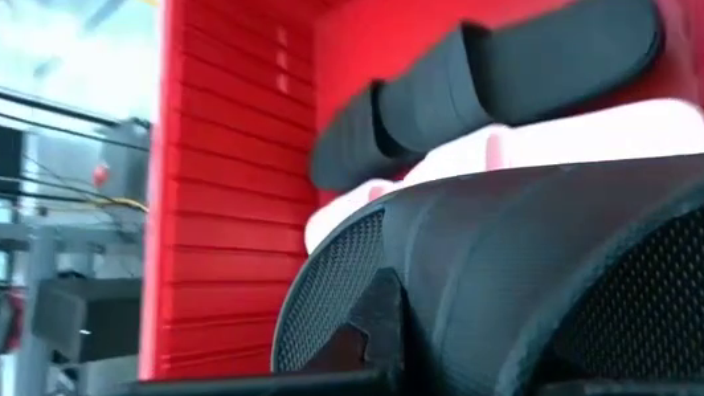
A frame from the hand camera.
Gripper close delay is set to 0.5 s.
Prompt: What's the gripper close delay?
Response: The gripper close delay is 0.5 s.

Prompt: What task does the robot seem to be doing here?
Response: It seems to be reaching into a container to pick up an item.

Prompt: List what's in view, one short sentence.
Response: There's a red bin, a black slide-like item, a white item with pink marks, the dark gripper, and some grey equipment in the background.

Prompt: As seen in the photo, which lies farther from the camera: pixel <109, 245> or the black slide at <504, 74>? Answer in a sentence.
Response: Between pixel <109, 245> and the black slide at <504, 74>, the greater distance from the camera belongs to pixel <109, 245>.

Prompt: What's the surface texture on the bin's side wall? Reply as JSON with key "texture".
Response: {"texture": "ribbed"}

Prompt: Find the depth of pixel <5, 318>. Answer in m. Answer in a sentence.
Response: In camera coordinates, pixel <5, 318> has a depth of 2.13 m.

